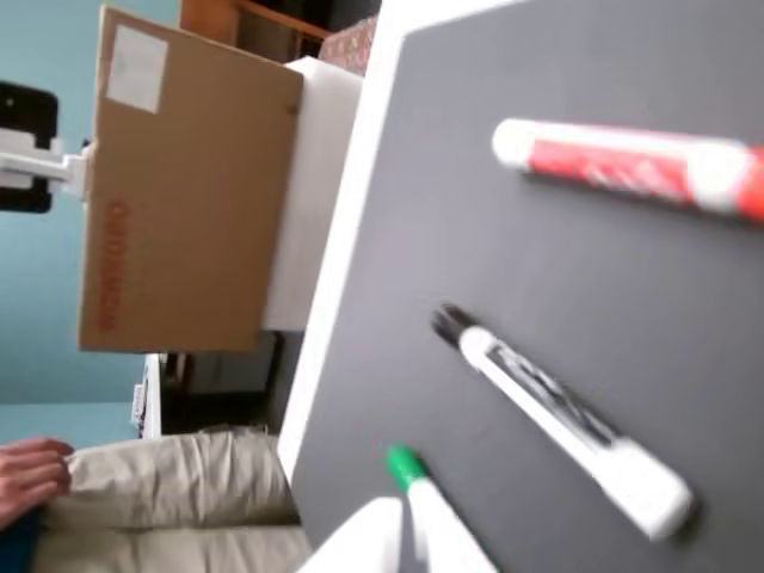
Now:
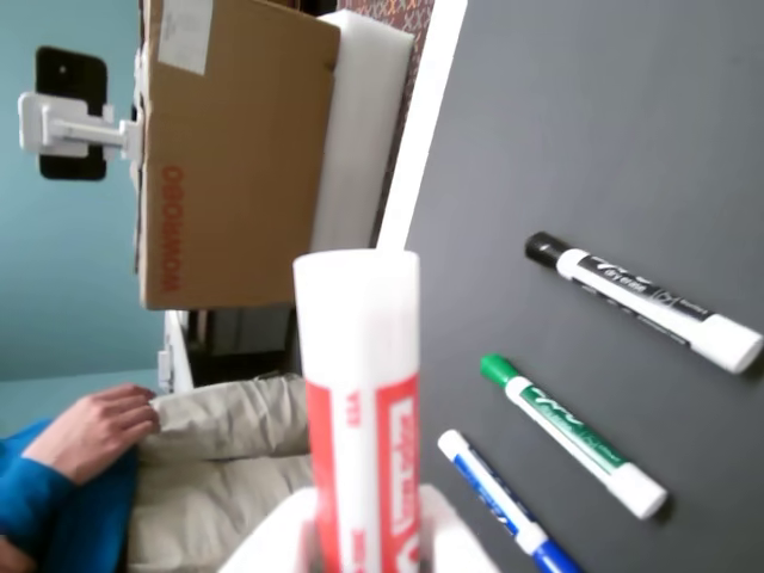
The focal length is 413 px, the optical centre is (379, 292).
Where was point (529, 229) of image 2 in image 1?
[439, 297]
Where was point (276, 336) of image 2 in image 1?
[257, 376]
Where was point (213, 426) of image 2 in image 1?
[135, 489]
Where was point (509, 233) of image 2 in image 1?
[424, 302]
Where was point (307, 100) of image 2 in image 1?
[267, 145]
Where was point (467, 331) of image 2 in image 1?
[383, 411]
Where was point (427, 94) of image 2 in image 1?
[363, 145]
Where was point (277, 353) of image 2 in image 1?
[256, 395]
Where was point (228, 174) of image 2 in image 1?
[176, 214]
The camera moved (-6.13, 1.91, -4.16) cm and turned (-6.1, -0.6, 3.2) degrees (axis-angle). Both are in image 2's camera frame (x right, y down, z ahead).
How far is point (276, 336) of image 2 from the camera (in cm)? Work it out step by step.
In image 1: (257, 376)
Lens distortion: small
Without the rotation = (257, 376) rotated by (6.1, 0.6, -3.2) degrees = (267, 337)
Disparity in x = 267 - 276 = -9 px, too small to triangulate
Depth by eye: about 347.0 cm
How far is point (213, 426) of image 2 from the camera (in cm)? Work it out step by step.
In image 1: (135, 489)
Lens distortion: small
Without the rotation = (135, 489) rotated by (6.1, 0.6, -3.2) degrees = (161, 449)
Disparity in x = 161 - 213 = -52 px
Pixels from centre = 161 - 379 = -218 px
Depth = (focal length * move right - pixels from centre * move ahead) / disparity = (413 * (-6.13) - (-218) * (-4.16)) / (-52) = (-2531.69 - 906.88) / (-52) = -3438.57 / (-52) = 66.1 cm
